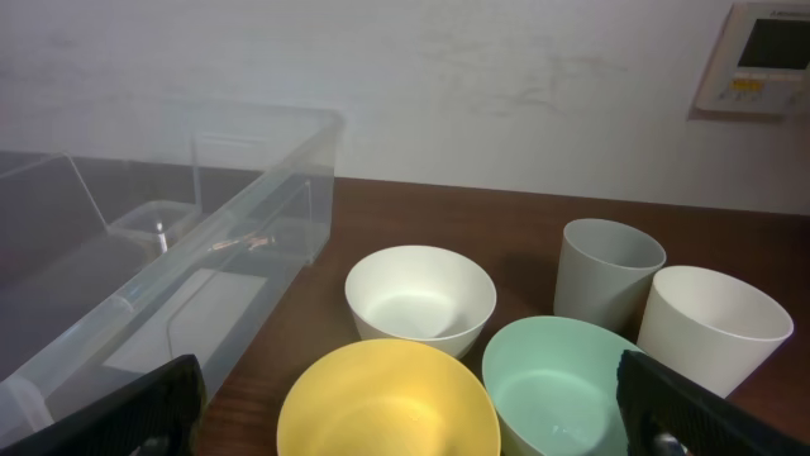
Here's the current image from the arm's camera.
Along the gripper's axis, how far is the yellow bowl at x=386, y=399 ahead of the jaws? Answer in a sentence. In the gripper's forward direction, the gap from the tips to the yellow bowl at x=386, y=399 measures 13.3 centimetres.
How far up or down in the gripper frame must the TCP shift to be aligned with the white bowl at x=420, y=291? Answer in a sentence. In the gripper's own frame, the vertical correction needed to align with the white bowl at x=420, y=291 is 14.2 centimetres down.
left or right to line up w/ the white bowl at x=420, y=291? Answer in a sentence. With respect to the fingers, the white bowl at x=420, y=291 is located on the right.
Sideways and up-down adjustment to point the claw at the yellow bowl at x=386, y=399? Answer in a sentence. Pointing the fingers straight at the yellow bowl at x=386, y=399 calls for a shift of 1.1 centimetres left and 15.2 centimetres down.
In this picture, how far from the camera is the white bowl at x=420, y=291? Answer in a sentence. From the lens, the white bowl at x=420, y=291 is about 38.0 centimetres away.
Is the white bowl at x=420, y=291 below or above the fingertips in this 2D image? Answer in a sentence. In the 2D image, the white bowl at x=420, y=291 is above the fingertips.
